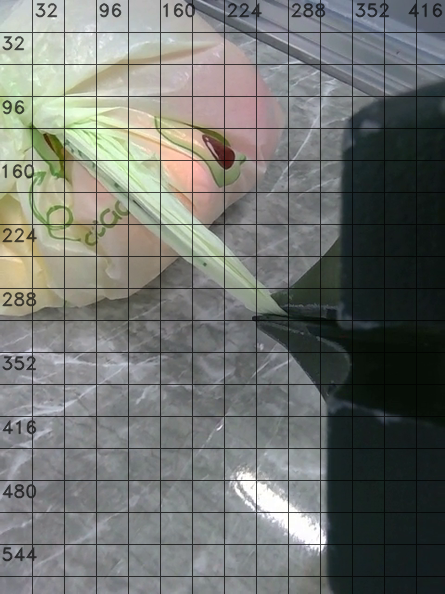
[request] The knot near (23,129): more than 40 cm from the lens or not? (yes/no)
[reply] No
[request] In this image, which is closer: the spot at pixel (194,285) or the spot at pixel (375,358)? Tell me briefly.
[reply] The spot at pixel (375,358), it seems.
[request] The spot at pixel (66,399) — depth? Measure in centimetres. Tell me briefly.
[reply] It's about 24.7 cm away.
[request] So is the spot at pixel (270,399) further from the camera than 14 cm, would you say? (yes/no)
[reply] Yes
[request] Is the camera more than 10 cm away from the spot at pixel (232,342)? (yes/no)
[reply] Yes
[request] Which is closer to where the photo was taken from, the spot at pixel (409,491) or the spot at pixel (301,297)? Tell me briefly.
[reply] The closer one is the spot at pixel (409,491).
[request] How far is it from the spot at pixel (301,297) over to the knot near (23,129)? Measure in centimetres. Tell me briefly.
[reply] roughly 15.9 cm
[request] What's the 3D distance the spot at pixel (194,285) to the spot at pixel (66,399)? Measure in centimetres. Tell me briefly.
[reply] approx 12.0 cm
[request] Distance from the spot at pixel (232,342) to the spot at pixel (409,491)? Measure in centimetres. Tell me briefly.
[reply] Looks like 22.9 cm.
